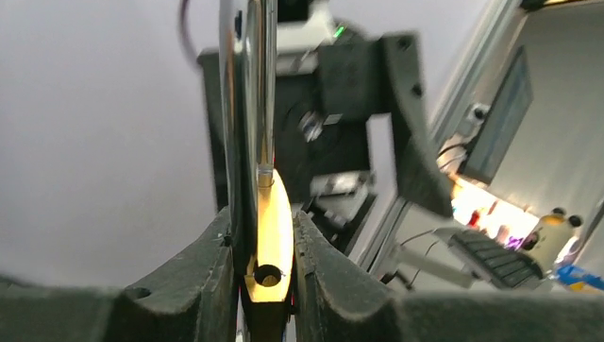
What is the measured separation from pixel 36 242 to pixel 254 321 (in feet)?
2.705

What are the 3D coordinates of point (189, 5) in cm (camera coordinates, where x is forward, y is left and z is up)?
(68.3, 19.4, 28.5)

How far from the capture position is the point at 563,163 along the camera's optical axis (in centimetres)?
302.4

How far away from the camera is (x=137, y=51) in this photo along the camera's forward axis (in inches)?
27.27

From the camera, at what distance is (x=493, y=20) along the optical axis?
2.611ft

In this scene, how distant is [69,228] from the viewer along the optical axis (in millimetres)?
755

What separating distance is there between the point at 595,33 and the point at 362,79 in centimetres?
377.2

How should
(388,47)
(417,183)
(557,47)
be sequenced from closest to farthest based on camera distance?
1. (417,183)
2. (388,47)
3. (557,47)

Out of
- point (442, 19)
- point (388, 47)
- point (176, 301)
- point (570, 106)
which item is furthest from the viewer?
point (570, 106)

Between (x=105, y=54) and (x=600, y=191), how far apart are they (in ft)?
9.964

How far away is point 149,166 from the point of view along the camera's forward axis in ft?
2.471

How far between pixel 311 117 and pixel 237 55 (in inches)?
6.99

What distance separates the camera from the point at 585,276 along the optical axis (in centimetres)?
243.2

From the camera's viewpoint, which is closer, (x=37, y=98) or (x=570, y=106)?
(x=37, y=98)

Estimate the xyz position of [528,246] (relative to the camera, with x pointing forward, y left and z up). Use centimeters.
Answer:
(275.5, -147.0, -48.7)

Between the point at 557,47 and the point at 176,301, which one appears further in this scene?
the point at 557,47

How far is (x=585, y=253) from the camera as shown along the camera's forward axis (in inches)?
103.78

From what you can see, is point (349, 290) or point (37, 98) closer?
point (349, 290)

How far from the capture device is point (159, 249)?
31.58 inches

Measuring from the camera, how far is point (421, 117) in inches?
8.85

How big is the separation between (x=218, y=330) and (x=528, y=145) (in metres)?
3.748

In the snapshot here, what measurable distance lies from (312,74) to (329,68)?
0.015 metres

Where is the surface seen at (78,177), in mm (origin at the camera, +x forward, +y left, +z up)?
(733, 419, -12)
